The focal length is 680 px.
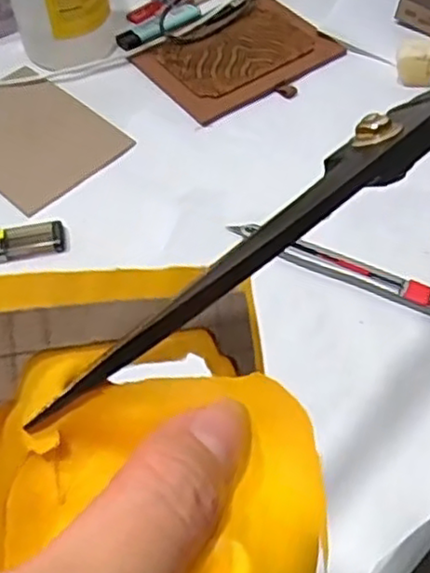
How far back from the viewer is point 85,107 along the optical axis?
52.8cm

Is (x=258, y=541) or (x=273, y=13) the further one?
(x=273, y=13)

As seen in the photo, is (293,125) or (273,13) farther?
(273,13)

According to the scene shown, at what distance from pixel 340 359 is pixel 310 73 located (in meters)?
0.264

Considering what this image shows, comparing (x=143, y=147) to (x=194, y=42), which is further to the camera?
(x=194, y=42)

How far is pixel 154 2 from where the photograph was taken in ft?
2.013

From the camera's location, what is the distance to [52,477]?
13.7 cm

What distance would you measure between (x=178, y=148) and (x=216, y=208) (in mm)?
69

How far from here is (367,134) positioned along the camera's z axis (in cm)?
18.2

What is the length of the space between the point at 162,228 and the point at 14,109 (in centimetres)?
17.2

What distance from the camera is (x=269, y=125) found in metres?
0.518

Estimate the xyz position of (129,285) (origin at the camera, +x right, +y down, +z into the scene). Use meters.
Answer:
(-0.019, -0.001, 0.157)

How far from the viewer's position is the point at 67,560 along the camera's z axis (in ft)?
0.347

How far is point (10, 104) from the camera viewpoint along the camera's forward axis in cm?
53.4

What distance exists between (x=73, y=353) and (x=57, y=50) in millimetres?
482

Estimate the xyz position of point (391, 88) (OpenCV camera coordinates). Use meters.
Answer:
(0.148, -0.166, 0.546)

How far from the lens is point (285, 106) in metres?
0.530

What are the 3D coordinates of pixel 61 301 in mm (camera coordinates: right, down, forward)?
(-31, 3, 141)

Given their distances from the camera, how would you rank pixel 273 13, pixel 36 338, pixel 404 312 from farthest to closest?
pixel 273 13 > pixel 404 312 > pixel 36 338

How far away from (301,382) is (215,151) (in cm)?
19.6

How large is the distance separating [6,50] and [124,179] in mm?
195

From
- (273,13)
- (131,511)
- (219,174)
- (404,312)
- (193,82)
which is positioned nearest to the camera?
(131,511)

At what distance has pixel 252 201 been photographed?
0.472 meters
